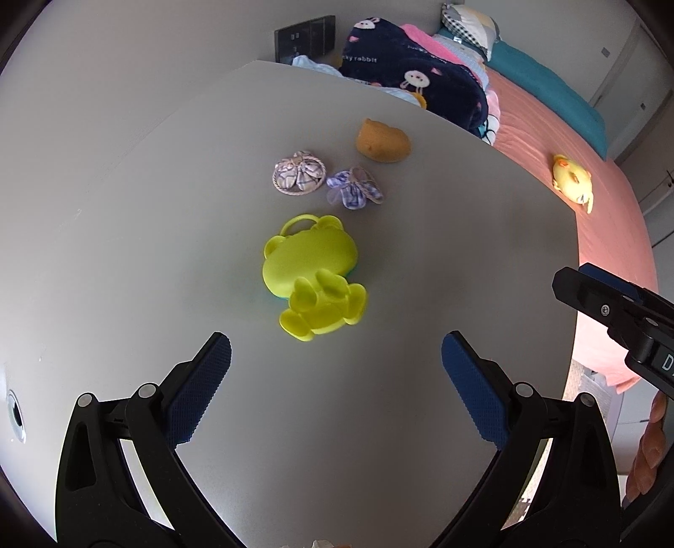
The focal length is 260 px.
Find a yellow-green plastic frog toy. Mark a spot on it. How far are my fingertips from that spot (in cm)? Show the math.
Where the fingertips would meet: pixel (337, 336), depth ≈ 13.1 cm
Yellow-green plastic frog toy: pixel (305, 267), depth ≈ 13.3 cm
Forward = object depth − fingertip depth = 13.3 − 13.1 = 0.2 cm
Right of the fingertips ≈ -1.7 cm
Down from the fingertips ≈ -3.5 cm
Distance = √(forward² + right² + down²) = √(0.2² + (-1.7)² + (-3.5)²) = 3.9 cm
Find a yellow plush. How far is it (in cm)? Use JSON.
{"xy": [384, 143], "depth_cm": 18.4}
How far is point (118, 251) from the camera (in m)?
0.153
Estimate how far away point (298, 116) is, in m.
0.220
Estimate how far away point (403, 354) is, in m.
0.148
